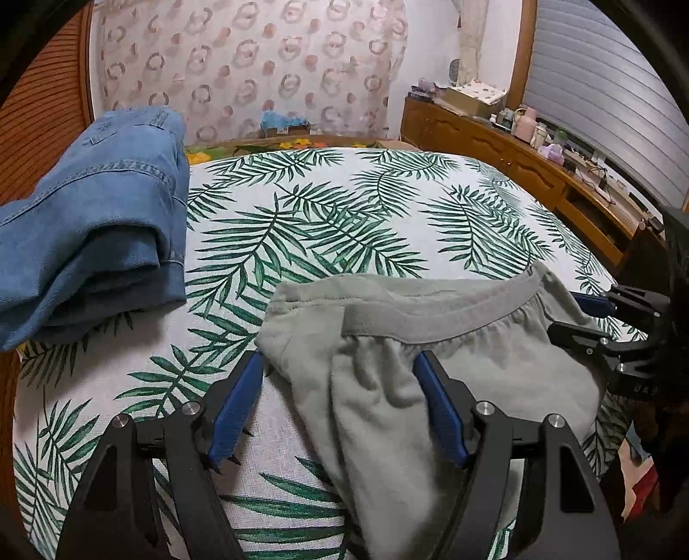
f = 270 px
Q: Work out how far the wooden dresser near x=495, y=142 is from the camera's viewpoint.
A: 112.7 centimeters.
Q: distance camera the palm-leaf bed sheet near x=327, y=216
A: 21.5 centimeters.
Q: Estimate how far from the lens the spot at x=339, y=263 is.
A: 17.7 centimeters.
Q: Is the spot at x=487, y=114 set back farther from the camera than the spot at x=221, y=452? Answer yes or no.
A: Yes.
